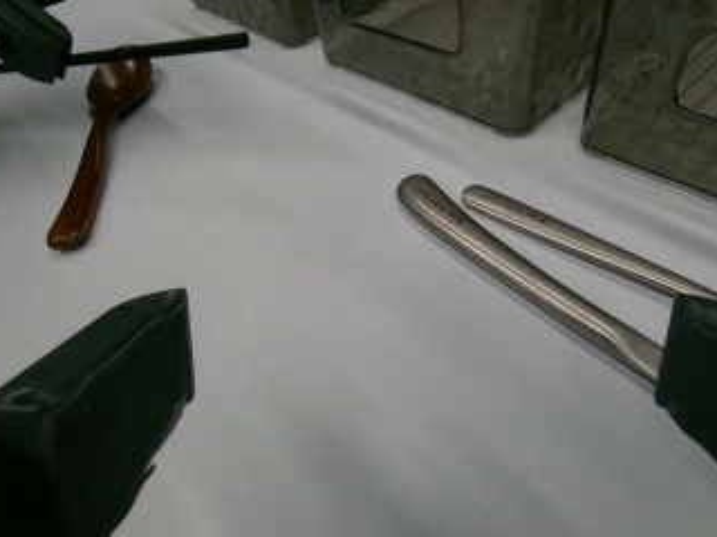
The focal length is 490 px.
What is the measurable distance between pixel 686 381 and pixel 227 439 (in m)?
0.123

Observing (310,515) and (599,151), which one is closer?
(310,515)

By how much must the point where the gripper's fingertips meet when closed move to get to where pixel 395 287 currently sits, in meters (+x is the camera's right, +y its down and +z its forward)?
(0.001, -0.002, 0.065)

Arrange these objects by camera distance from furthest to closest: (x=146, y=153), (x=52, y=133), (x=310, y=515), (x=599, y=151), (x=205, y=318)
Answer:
(x=52, y=133) → (x=146, y=153) → (x=599, y=151) → (x=205, y=318) → (x=310, y=515)

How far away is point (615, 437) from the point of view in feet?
0.429

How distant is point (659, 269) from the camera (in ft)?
0.524

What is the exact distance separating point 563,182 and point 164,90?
0.814 ft

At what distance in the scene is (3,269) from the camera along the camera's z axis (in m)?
0.221

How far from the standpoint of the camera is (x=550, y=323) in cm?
15.7

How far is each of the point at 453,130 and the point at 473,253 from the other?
0.266ft

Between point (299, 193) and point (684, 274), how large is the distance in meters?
0.154

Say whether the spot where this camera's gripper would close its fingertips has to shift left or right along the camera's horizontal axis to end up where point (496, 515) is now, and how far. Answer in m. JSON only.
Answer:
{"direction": "right", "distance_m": 0.023}

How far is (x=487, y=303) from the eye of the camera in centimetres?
16.6

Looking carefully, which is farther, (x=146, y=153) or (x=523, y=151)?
(x=146, y=153)

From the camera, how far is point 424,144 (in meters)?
0.230

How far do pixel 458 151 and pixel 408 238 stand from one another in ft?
0.190

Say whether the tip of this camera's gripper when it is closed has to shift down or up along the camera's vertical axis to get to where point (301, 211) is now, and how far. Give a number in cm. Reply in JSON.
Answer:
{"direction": "up", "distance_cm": 3.4}

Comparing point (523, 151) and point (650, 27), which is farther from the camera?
point (523, 151)

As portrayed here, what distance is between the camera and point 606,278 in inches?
6.46

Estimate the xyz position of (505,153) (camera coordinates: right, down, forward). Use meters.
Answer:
(0.066, -0.052, 0.216)

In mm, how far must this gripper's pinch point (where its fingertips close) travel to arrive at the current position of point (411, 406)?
48

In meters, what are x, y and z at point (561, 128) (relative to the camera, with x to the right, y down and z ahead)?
(0.094, -0.065, 0.221)

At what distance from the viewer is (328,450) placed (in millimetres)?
143

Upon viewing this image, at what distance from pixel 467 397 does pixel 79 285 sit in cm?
16.5

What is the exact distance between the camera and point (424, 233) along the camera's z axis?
0.192m

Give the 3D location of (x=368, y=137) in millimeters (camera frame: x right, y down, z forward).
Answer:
(5, -65, 241)

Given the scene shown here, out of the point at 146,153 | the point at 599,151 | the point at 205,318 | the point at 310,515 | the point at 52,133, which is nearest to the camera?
the point at 310,515
